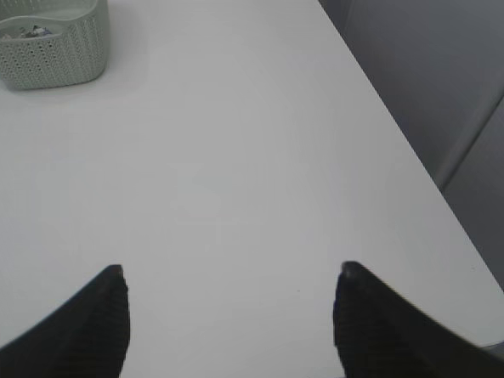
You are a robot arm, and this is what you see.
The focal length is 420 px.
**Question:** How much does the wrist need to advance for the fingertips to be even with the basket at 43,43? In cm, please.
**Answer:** 38.3cm.

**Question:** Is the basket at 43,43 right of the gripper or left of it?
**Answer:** Left.

